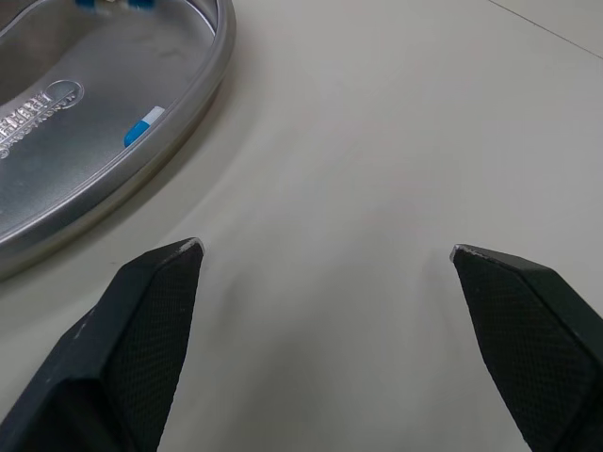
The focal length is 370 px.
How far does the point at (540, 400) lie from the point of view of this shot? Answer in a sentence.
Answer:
The point at (540, 400) lies at roughly 6.6 centimeters from the camera.
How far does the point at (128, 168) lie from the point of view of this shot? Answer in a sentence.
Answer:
The point at (128, 168) lies at roughly 11.4 centimeters from the camera.
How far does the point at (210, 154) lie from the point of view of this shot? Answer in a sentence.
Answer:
The point at (210, 154) lies at roughly 14.5 centimeters from the camera.
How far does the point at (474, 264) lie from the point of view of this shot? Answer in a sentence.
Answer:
The point at (474, 264) lies at roughly 9.2 centimeters from the camera.
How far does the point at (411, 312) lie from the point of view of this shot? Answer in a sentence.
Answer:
The point at (411, 312) lies at roughly 11.6 centimeters from the camera.
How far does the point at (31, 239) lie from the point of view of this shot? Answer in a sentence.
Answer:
The point at (31, 239) lies at roughly 10.4 centimeters from the camera.
